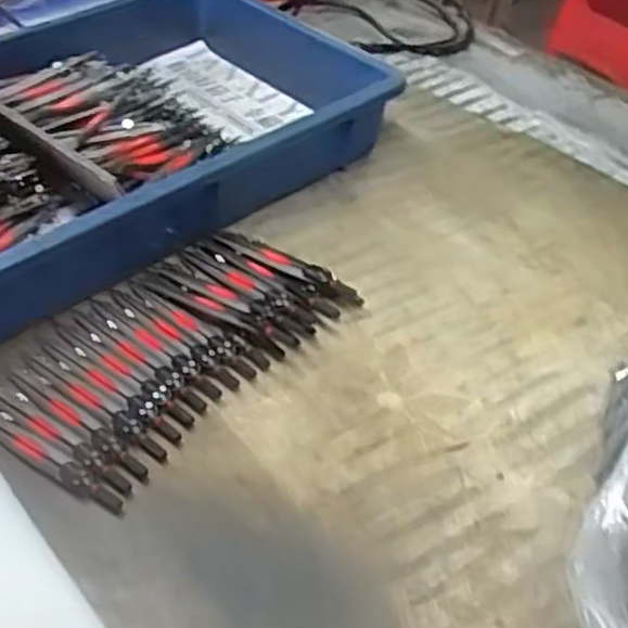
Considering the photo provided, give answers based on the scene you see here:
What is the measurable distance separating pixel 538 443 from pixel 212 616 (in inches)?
9.01

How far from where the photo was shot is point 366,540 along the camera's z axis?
17.64 inches

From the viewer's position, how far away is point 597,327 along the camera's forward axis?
1.920 ft

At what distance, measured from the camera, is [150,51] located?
79.5cm

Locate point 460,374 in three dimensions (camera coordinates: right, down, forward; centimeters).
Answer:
(9.8, 4.1, 54.8)

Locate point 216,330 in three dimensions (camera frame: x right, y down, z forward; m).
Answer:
(-0.067, 0.011, 0.538)

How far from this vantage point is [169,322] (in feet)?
1.80

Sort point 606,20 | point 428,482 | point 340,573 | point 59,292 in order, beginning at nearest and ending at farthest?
point 340,573
point 428,482
point 59,292
point 606,20

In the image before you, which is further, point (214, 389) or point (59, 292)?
point (59, 292)

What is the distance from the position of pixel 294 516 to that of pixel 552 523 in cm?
14.8

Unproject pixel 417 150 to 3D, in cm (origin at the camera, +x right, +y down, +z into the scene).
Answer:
(9.3, -14.9, 73.4)

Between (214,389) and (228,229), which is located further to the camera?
(228,229)

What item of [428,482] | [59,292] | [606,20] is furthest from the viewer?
[606,20]

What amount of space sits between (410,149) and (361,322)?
0.23 metres

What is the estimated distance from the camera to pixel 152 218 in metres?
0.57

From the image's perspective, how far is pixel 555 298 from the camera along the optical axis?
60.2cm

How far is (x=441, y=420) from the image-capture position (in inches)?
20.26

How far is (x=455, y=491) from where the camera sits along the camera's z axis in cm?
47.6

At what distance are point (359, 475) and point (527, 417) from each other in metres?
0.12

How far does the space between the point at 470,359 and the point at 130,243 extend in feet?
0.85

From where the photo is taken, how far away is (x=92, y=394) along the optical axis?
49.6 centimetres

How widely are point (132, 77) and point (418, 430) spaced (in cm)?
37.7

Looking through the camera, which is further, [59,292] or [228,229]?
[228,229]
